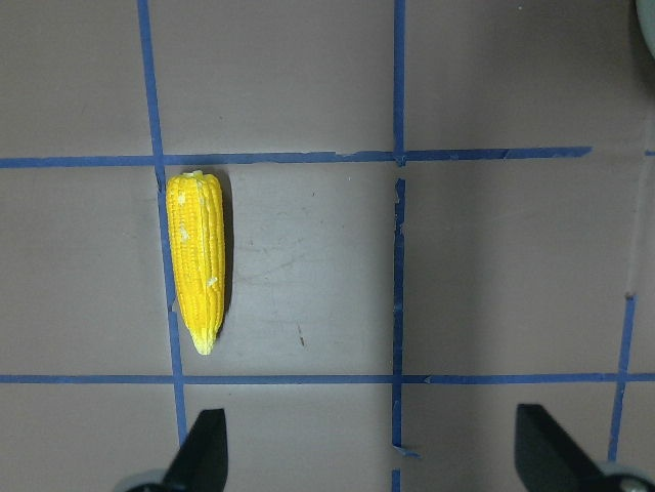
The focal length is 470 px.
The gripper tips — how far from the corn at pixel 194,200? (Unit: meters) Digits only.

0.322

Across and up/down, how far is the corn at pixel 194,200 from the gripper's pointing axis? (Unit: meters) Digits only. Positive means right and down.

[-0.138, -0.069]

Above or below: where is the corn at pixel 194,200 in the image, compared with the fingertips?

above

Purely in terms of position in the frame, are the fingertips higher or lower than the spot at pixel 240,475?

higher

